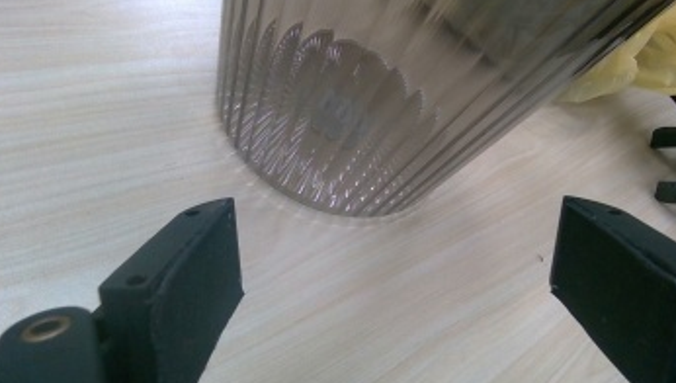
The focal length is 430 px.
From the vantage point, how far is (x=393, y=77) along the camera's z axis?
0.548 ft

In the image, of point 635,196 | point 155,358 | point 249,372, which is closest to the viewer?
point 155,358

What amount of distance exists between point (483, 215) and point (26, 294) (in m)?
0.275

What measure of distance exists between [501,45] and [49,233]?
213 mm

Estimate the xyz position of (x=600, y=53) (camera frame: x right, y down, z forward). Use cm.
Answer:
(9.9, -5.2, 15.5)

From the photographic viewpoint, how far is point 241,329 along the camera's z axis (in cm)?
21.3

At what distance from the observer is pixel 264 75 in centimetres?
19.5

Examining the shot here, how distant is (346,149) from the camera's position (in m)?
0.209

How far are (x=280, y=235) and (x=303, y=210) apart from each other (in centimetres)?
2.3

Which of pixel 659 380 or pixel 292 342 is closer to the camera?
pixel 659 380

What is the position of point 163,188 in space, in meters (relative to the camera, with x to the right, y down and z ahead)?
(-0.095, -0.002, 0.234)

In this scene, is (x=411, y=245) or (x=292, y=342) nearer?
(x=292, y=342)

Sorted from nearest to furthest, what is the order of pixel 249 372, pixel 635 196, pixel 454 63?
pixel 454 63 < pixel 249 372 < pixel 635 196

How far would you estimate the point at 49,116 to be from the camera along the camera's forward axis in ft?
0.758

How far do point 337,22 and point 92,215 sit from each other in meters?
0.154

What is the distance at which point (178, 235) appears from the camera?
0.261ft

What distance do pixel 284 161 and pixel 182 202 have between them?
0.197 ft

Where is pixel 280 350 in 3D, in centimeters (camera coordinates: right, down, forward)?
(-2.9, 8.1, 21.5)

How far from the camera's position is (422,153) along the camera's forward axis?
0.206 m

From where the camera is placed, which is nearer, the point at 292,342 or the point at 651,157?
the point at 292,342

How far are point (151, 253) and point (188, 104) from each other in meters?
0.211

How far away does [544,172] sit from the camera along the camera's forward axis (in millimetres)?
363

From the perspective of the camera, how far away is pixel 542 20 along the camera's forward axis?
13.3 centimetres
